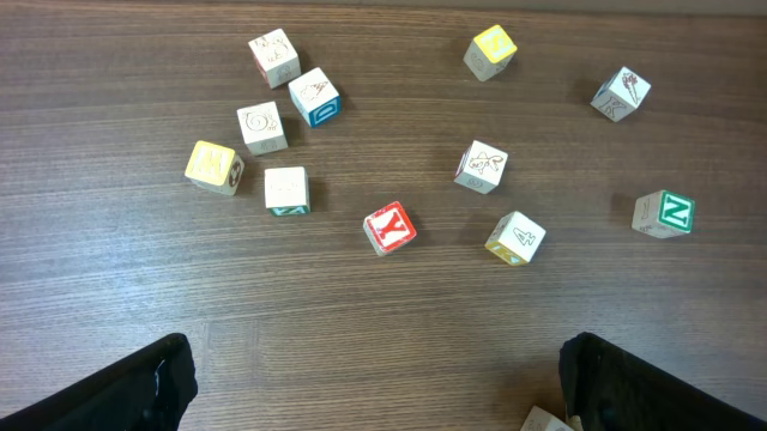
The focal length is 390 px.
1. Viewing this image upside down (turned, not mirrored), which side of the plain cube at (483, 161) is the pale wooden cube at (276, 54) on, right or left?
right
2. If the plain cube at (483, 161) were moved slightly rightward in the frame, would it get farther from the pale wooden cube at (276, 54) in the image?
yes
